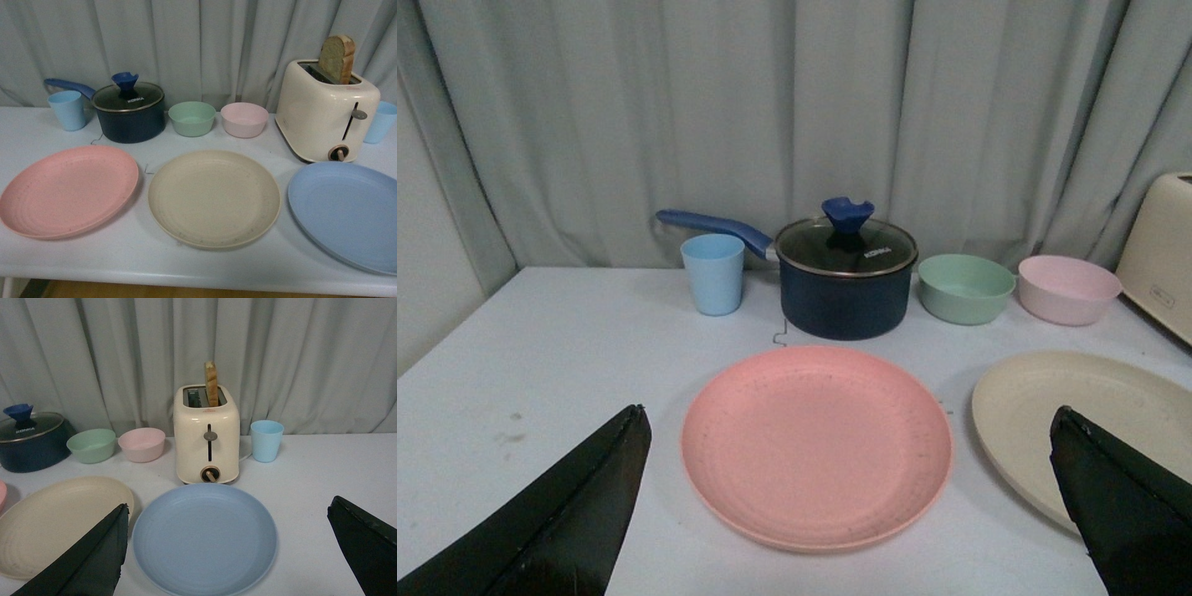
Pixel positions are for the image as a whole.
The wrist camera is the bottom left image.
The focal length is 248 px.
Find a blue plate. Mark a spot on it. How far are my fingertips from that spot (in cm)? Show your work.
Where the fingertips would meet: at (218, 505), depth ≈ 10.0 cm
Blue plate: at (205, 540), depth ≈ 40.4 cm
Ahead = object depth - fingertip depth = 40.4 - 10.0 = 30.4 cm
Right of the fingertips ≈ 0.2 cm
Down from the fingertips ≈ 12.5 cm
Straight-line distance = √(ahead² + right² + down²) = √(30.4² + 0.2² + 12.5²) = 32.9 cm
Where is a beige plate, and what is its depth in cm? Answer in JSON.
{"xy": [59, 525], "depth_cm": 43.4}
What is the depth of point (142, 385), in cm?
64.0
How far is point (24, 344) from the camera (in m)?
0.569
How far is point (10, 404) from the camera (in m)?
0.654
